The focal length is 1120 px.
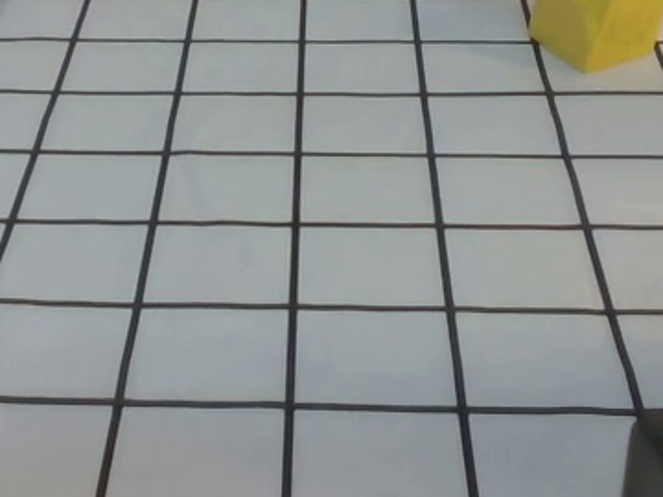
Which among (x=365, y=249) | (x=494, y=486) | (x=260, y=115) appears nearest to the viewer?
(x=494, y=486)

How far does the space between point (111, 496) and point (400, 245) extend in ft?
0.49

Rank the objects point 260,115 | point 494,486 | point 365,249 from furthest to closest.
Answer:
point 260,115, point 365,249, point 494,486

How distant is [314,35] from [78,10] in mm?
117

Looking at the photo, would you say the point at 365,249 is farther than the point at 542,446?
Yes

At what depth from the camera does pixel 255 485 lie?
1.137ft

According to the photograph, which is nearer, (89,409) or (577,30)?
(89,409)

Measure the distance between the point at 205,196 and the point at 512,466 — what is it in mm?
164

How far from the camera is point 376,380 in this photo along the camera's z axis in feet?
1.24

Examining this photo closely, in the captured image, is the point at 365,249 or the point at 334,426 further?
the point at 365,249

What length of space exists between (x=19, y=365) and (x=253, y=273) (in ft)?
0.29

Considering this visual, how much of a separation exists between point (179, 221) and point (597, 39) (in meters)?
0.21

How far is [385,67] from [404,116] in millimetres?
39

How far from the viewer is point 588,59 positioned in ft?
1.68

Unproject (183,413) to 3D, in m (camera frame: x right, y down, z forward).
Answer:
(-0.048, 0.054, 0.364)

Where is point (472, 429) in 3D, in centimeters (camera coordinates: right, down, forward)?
(4.5, 5.9, 36.7)

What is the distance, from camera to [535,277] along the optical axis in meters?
0.42

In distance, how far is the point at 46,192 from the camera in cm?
44.1

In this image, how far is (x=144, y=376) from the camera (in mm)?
375

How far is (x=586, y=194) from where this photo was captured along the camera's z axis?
1.493 ft

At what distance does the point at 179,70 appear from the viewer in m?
0.51

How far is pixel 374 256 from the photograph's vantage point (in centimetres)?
42.2

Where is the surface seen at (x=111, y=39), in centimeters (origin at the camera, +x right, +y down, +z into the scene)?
(-10.4, -9.9, 52.5)
